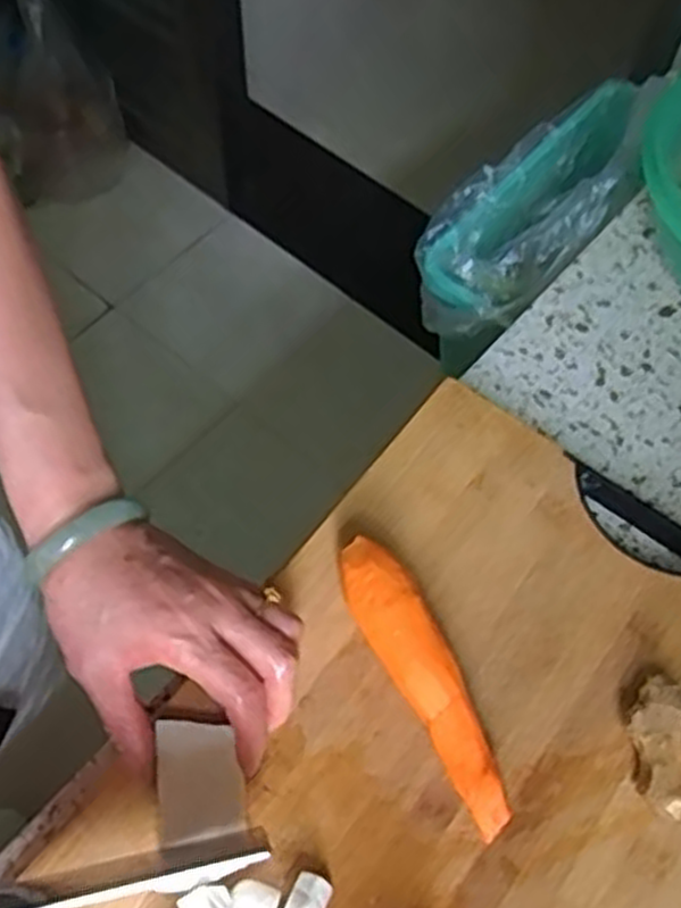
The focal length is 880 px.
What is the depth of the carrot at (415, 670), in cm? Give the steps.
Opposite edges: (351, 542), (510, 821)
True span ~ 16.0 cm
Apparent span = sqrt((510 - 351)**2 + (821 - 542)**2) = 321 px
Distance = focal length * true span / apparent span = 880 * 16.0 / 321 = 43.9 cm
